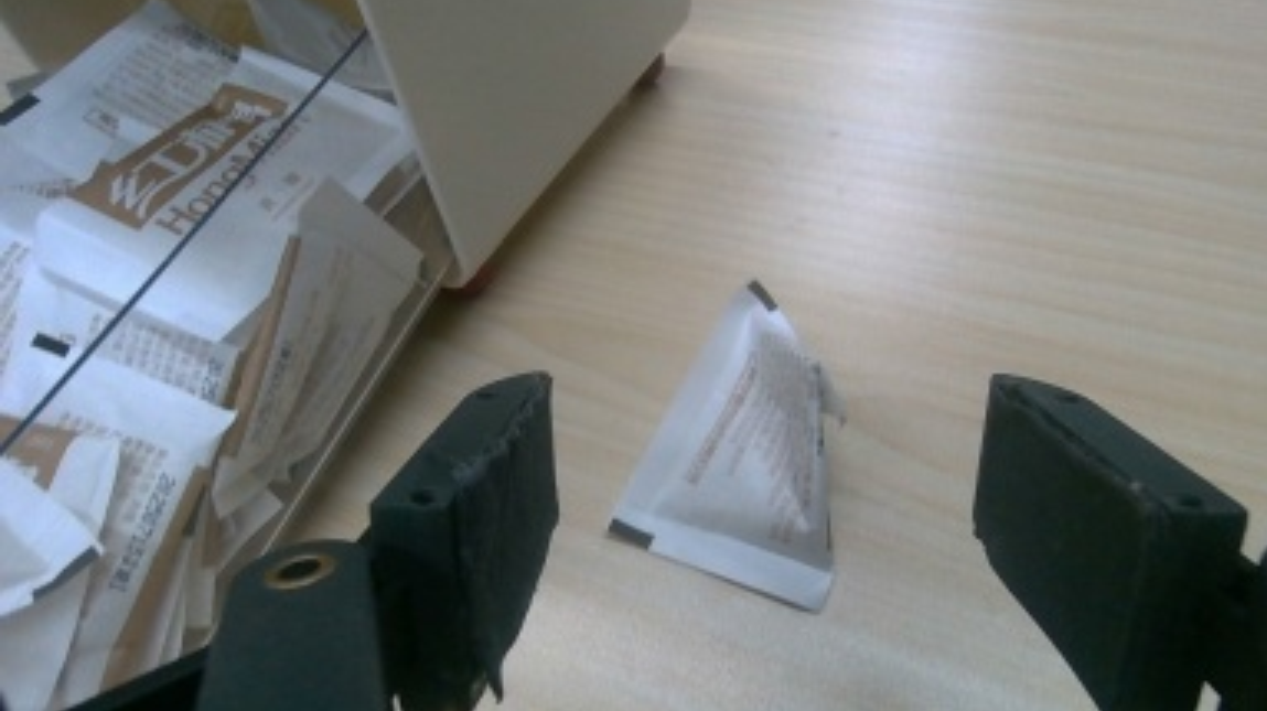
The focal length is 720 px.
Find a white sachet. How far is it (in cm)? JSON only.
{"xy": [739, 454], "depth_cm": 15.9}
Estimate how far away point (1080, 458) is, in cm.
7.6
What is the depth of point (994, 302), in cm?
19.6
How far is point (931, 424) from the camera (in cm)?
17.2
